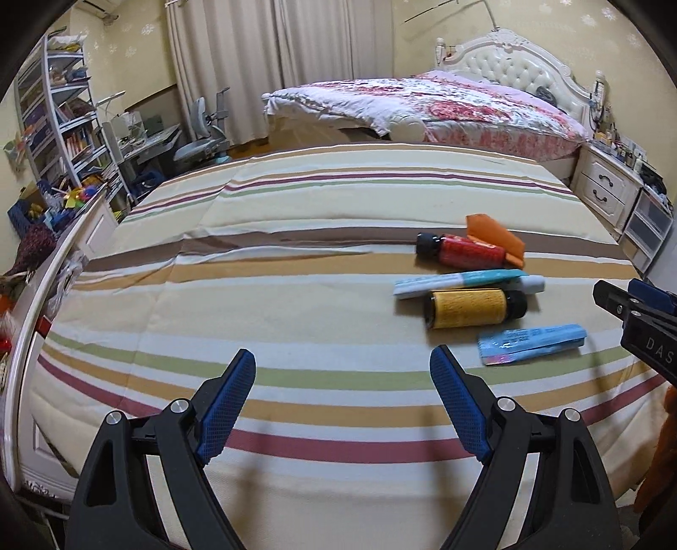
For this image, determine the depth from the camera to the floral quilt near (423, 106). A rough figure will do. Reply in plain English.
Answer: Somewhere near 0.61 m.
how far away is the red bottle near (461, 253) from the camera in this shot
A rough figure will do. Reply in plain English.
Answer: Depth: 0.18 m.
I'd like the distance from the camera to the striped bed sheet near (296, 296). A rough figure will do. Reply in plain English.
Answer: Roughly 0.18 m from the viewpoint.
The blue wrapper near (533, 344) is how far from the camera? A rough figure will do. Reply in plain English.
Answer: Estimated at 0.13 m.
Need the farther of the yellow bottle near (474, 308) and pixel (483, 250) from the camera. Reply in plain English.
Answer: Pixel (483, 250) is the farther one.
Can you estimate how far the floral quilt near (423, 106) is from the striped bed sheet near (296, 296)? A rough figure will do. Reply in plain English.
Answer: Roughly 0.74 m.
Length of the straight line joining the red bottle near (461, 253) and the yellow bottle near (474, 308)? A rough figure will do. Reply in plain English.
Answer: I get 0.05 m.
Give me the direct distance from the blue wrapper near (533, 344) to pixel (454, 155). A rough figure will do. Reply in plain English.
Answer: It comes to 0.33 m.
